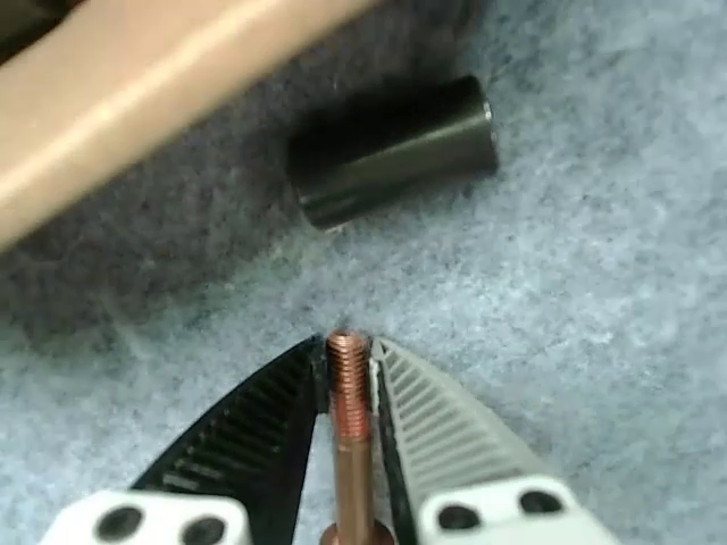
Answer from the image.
> For this image, determine the depth of point x=332, y=160. No need to be exact. Write numbers in words.
nine centimetres
> depth from camera for point x=36, y=499
No need to be exact. Write numbers in words.
fifteen centimetres
> I'd like the distance from the camera to point x=648, y=63. No need to be exact. Write numbers in words.
nine centimetres
> What is the distance between the camera and point x=680, y=277? No need to be exact. Write numbers in words.
eleven centimetres
> How far back from the lens is point x=327, y=302? No need to be exact. Write numbers in words.
eleven centimetres
